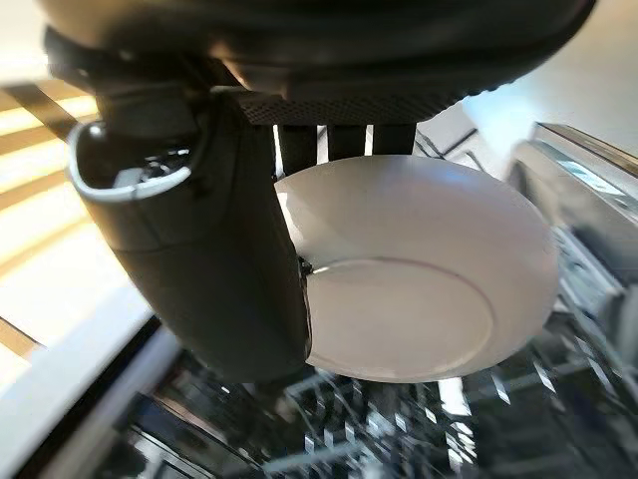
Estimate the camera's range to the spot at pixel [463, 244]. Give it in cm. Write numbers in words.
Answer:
ten centimetres
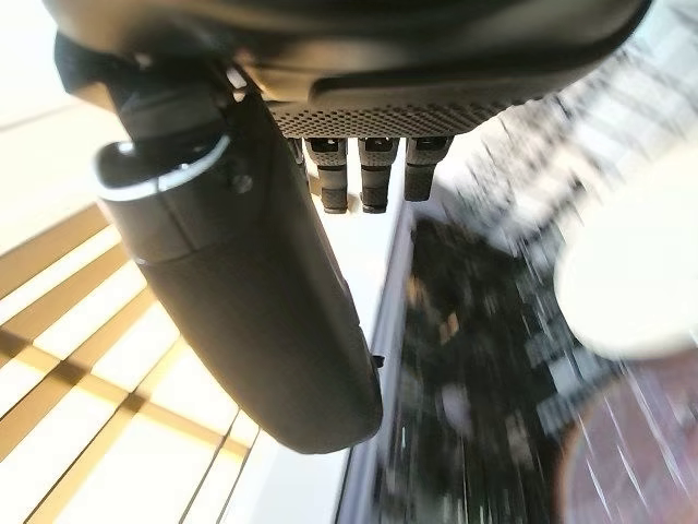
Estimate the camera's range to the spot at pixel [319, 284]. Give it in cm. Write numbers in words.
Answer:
six centimetres
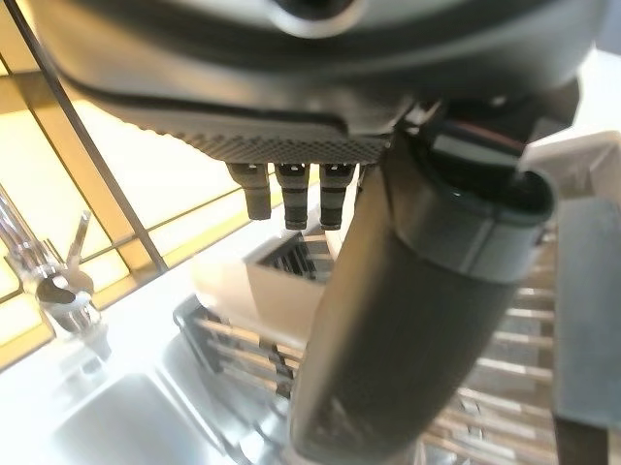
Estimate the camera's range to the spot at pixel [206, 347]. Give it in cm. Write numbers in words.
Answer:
thirty-four centimetres
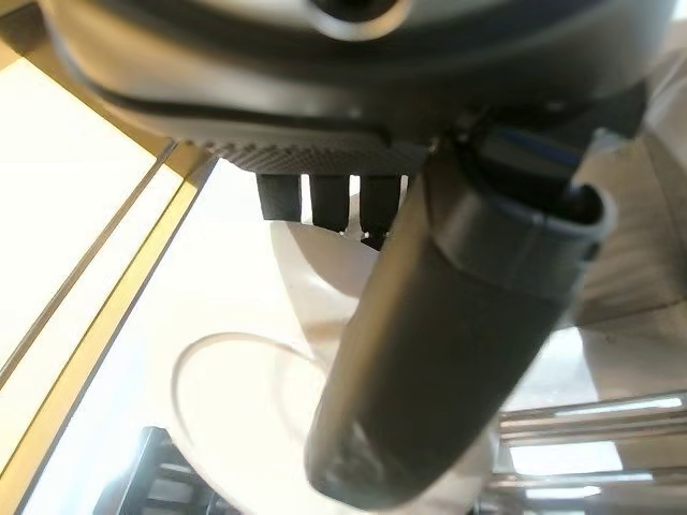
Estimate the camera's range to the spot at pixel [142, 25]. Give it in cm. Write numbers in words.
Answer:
four centimetres
